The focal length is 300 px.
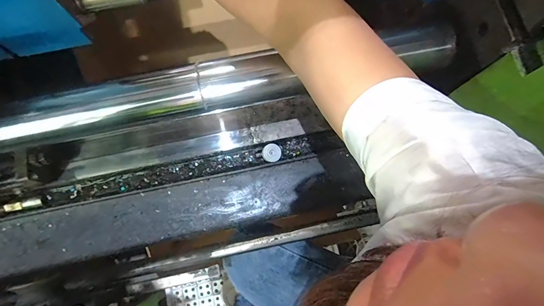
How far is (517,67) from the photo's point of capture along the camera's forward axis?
1.032ft

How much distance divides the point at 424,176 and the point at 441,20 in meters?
0.304

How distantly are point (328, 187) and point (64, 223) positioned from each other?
1.386 feet

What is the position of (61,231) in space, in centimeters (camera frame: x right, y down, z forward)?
(-33.1, 12.3, 47.9)

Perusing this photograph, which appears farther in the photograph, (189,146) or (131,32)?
(131,32)

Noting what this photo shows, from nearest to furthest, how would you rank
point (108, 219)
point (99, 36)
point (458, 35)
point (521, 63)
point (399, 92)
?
point (399, 92)
point (521, 63)
point (458, 35)
point (108, 219)
point (99, 36)

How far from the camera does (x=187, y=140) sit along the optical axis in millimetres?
492

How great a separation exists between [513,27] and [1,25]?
0.525 m

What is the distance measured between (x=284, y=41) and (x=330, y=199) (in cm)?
27.2

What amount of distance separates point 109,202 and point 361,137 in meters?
0.424

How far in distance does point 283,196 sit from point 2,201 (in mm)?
444

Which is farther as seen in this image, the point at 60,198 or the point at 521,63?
the point at 60,198

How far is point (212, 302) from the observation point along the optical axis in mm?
933

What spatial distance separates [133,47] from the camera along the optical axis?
2.540 feet

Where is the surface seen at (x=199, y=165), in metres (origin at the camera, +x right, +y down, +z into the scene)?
(-0.118, 0.021, 0.495)

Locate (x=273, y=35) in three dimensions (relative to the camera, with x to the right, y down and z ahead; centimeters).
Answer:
(0.1, -12.0, 31.1)

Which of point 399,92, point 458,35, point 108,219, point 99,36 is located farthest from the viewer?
point 99,36

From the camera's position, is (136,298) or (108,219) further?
(108,219)

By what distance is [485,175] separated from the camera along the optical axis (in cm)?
17.5

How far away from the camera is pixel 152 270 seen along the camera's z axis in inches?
15.54

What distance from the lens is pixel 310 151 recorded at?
1.647ft

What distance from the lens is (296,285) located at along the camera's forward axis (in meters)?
0.477

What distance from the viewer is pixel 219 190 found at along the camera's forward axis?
49.5 cm
